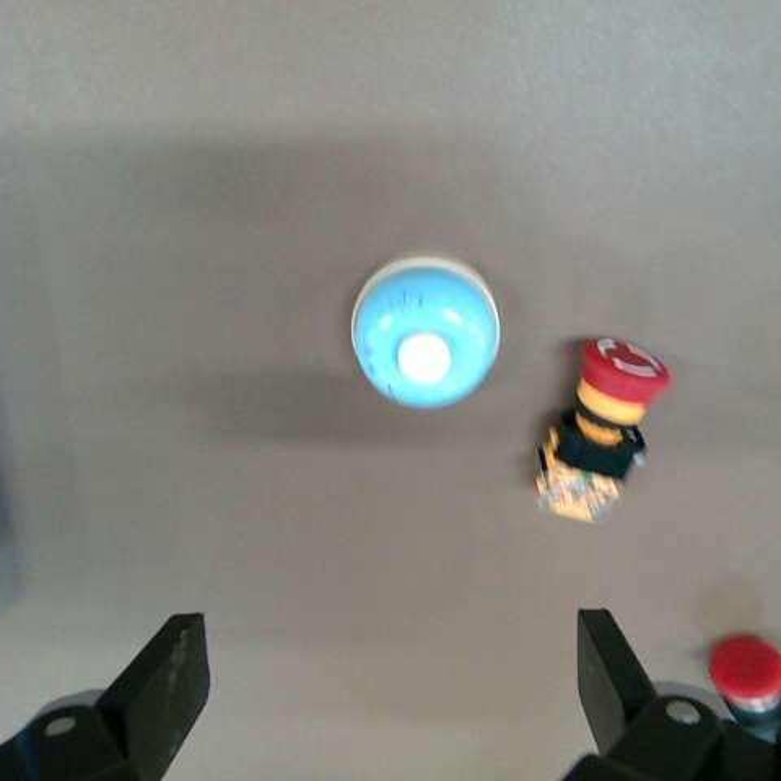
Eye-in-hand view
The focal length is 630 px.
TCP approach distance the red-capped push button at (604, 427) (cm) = 11.0
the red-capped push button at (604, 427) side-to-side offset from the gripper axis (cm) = right: 8.5
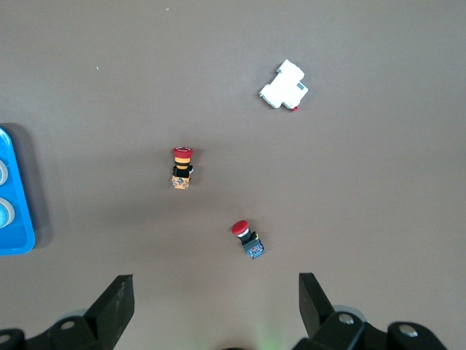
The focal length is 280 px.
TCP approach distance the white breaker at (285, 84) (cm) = 36.2
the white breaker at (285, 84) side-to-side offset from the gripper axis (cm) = right: 10.5
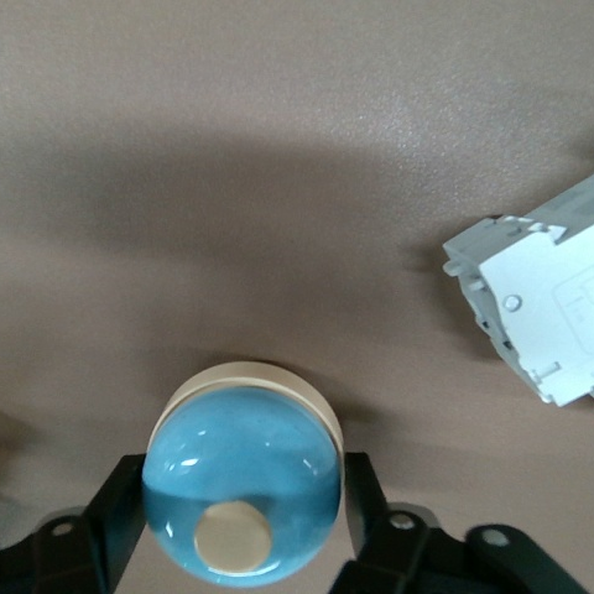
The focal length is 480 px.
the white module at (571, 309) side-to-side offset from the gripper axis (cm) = right: 7.9
